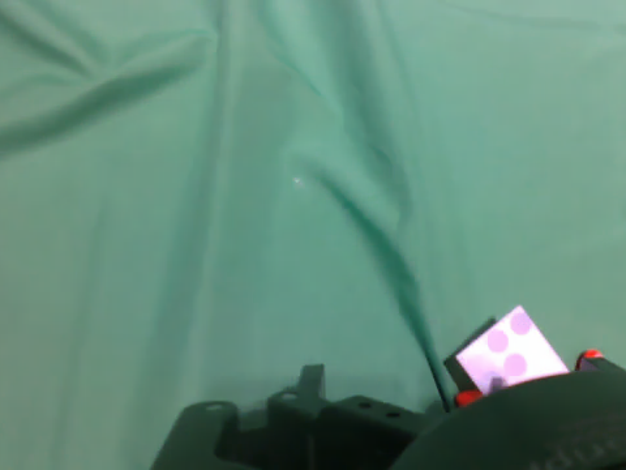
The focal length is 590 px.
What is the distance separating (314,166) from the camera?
1.018 ft

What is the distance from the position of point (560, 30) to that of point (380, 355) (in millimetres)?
209

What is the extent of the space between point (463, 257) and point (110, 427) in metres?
0.20

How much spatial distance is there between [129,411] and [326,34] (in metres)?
0.22

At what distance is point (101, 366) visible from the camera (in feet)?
0.97

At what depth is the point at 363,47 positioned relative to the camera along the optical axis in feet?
1.04

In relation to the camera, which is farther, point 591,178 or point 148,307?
point 591,178

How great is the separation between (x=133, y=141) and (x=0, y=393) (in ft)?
0.45

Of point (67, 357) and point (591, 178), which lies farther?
point (591, 178)

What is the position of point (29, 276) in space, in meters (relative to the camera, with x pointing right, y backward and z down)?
(-0.137, -0.296, 0.020)

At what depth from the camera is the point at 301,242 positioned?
0.31 meters

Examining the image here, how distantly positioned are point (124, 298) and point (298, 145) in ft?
0.38

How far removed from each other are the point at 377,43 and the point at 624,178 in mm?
157

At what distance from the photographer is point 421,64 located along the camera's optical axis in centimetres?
32.0

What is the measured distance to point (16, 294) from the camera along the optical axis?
0.29 m

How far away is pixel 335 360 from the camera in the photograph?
304mm

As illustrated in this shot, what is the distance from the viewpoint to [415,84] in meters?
0.32

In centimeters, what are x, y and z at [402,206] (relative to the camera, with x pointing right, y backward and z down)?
(4.8, -31.3, -1.5)

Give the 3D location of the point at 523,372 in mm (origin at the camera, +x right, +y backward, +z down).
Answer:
(110, -302, 72)

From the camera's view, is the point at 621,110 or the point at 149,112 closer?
the point at 149,112

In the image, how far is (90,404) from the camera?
0.962 feet
